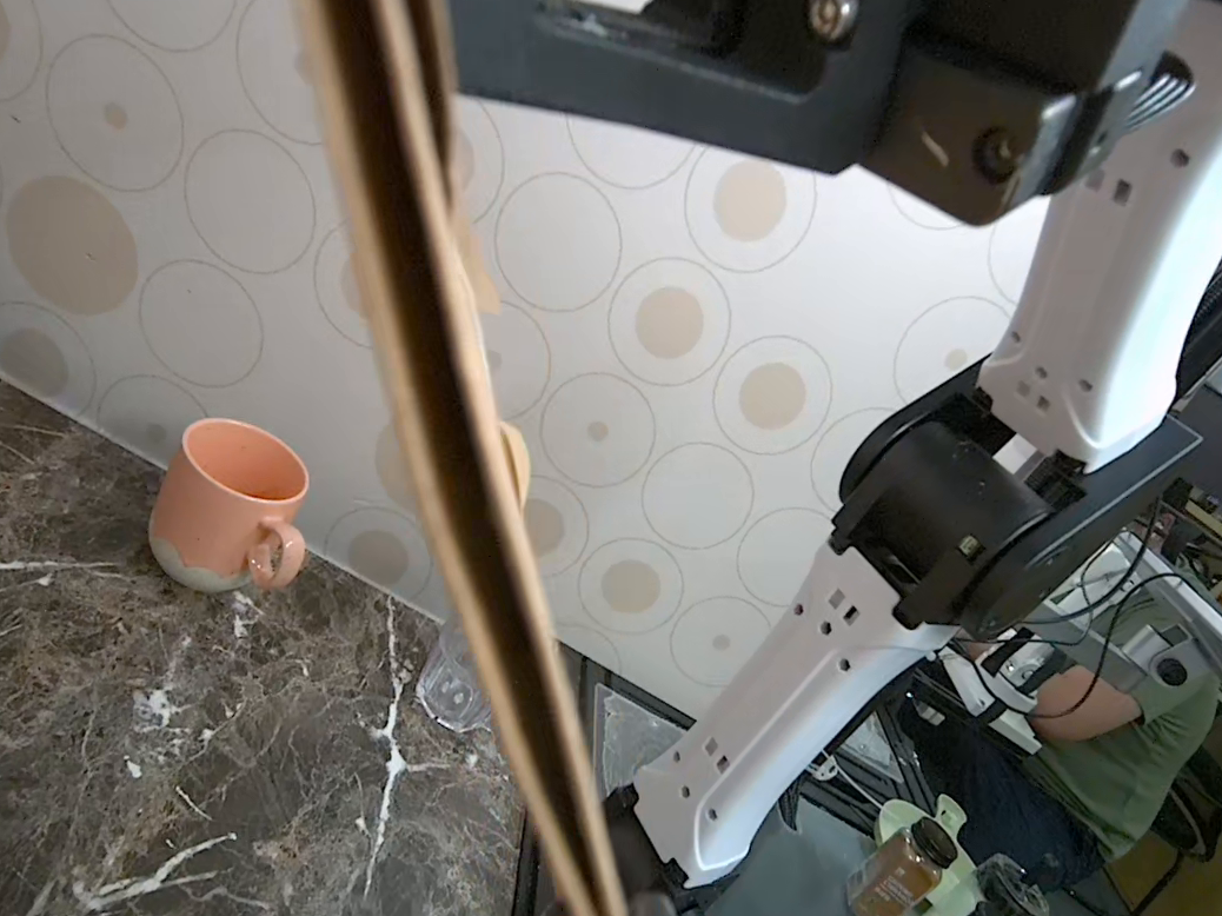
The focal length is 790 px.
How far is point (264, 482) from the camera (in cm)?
60.5
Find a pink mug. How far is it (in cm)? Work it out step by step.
Location: (227, 525)
Endpoints: (155, 504), (302, 507)
Size in the image = sqrt((302 - 155)^2 + (507 - 504)^2) = 147 px
Actual size ≈ 10.2 cm
Distance from the camera = focal length * actual size / size in the image = 790 * 10.2 / 147 = 54.8 cm
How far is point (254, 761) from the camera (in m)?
0.507
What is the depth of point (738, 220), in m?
0.640
